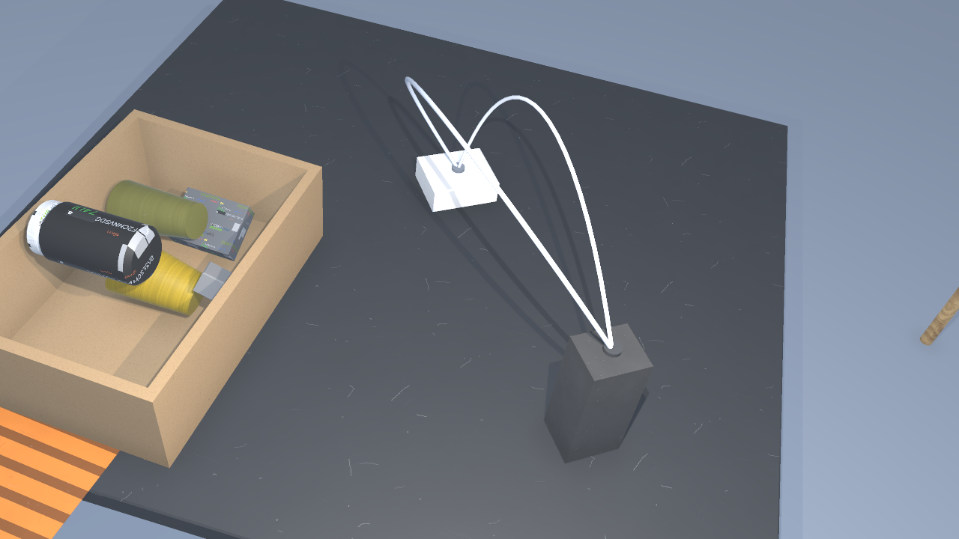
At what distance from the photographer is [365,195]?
1248 mm

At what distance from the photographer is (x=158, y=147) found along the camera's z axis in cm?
114.6

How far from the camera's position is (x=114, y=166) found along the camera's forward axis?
110.3 centimetres

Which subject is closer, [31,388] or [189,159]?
[31,388]

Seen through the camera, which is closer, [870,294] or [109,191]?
[109,191]

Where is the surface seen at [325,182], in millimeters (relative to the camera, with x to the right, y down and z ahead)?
(-219, -124, 1258)

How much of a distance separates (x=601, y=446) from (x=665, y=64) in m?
2.000

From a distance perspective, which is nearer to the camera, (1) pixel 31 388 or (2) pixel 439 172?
(1) pixel 31 388

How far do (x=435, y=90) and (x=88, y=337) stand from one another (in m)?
0.675

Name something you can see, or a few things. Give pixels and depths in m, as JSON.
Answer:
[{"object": "cup", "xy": [158, 209], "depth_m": 1.078}, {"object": "block", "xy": [211, 281], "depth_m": 0.994}]

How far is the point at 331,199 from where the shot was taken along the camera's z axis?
1.235m

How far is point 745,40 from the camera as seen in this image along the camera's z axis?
290.3 centimetres

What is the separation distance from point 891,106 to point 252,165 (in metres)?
2.280

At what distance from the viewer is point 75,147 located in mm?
2171

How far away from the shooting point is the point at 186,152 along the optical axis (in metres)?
1.136

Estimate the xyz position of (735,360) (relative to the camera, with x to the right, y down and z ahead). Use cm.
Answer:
(32.4, 11.5, 112.0)

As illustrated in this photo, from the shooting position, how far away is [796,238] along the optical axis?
225.6 centimetres

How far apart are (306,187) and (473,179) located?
0.874 ft
